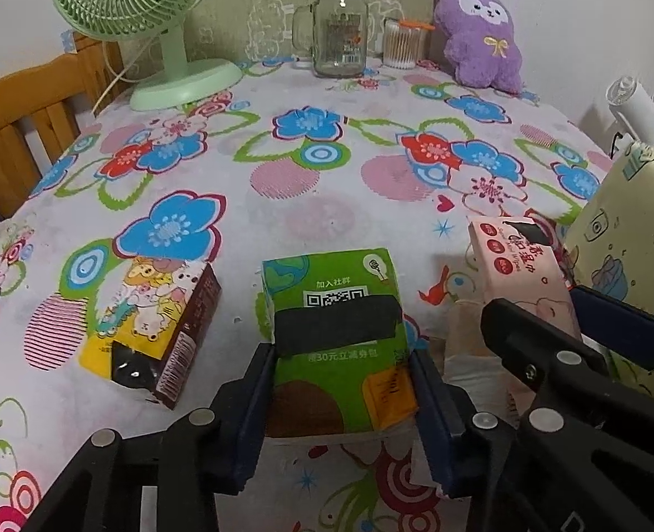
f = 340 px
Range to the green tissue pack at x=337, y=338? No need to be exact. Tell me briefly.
The camera is separated from the green tissue pack at x=337, y=338 by 11 centimetres.

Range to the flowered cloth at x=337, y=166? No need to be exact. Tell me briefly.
The camera is separated from the flowered cloth at x=337, y=166 by 26 centimetres.

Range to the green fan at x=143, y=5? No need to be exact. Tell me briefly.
The camera is separated from the green fan at x=143, y=5 by 25 centimetres.

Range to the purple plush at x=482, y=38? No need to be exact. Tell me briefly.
The camera is separated from the purple plush at x=482, y=38 by 38 centimetres.

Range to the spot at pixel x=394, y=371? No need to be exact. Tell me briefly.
The camera is separated from the spot at pixel x=394, y=371 by 10 centimetres.

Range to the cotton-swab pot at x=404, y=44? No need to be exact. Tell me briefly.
The camera is separated from the cotton-swab pot at x=404, y=44 by 43 centimetres.

